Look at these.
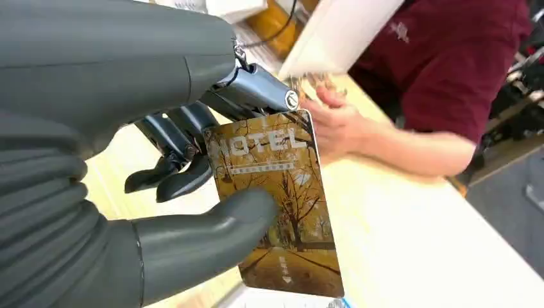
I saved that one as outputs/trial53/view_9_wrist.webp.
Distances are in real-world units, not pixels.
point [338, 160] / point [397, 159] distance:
10.1 cm.
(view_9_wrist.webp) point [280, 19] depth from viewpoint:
48.3 cm.
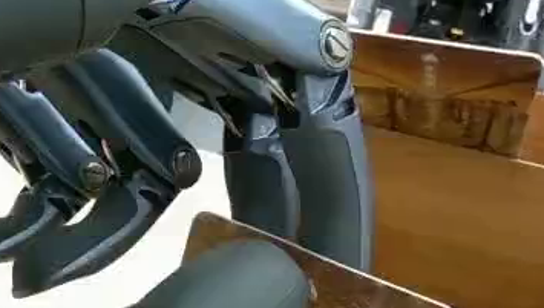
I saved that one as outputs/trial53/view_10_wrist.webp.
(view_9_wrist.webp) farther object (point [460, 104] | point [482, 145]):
Point [482, 145].
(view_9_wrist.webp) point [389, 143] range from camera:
40.3 cm.
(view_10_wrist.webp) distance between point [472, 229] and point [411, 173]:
2.4 cm.
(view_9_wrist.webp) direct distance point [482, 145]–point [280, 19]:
203.4 cm.
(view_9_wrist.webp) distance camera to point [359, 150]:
40.6 cm.
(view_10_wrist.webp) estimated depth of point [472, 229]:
18.7 cm.
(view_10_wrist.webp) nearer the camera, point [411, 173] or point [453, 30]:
Point [411, 173].
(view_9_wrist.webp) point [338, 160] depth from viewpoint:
39.0 cm.
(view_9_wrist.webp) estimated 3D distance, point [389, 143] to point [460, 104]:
15.2 cm.
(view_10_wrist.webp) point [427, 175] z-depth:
18.7 cm.
